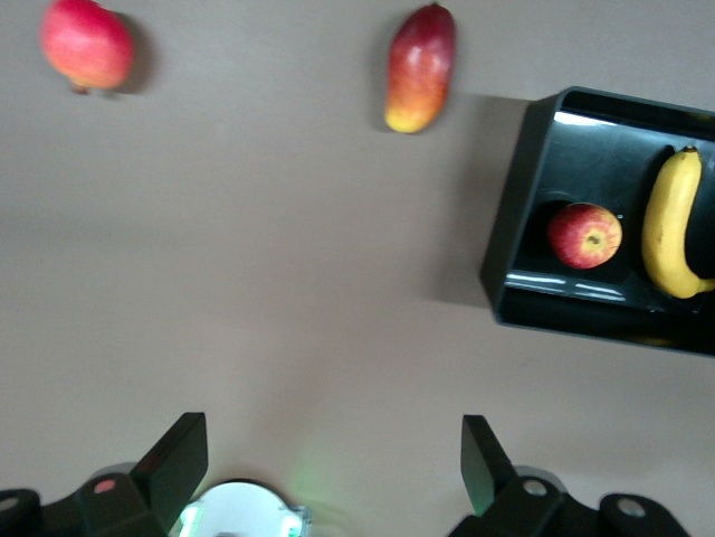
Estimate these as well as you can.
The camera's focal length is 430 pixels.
the banana seen at x=669, y=224 → the box seen at x=515, y=228 length: 8 in
the banana seen at x=669, y=224 observed depth: 19 in
the apple seen at x=584, y=236 depth estimate: 18 in
the spot at pixel x=272, y=94 vs the spot at pixel x=513, y=457 closest: the spot at pixel x=272, y=94
closer one (the spot at pixel x=558, y=100, the box seen at x=515, y=228): the spot at pixel x=558, y=100
distance the apple seen at x=584, y=236 to the spot at pixel x=272, y=94: 15 in
